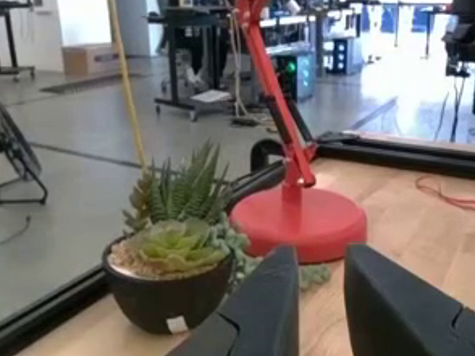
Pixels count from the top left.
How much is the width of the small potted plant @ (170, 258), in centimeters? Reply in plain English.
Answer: From the image, the width of the small potted plant @ (170, 258) is estimated at 9 cm.
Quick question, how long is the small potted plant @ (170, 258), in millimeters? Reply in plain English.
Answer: Judging from the image, the small potted plant @ (170, 258) is about 133 mm long.
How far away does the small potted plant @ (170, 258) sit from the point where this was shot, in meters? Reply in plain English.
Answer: Measured from the camera, the small potted plant @ (170, 258) is 0.37 m away.
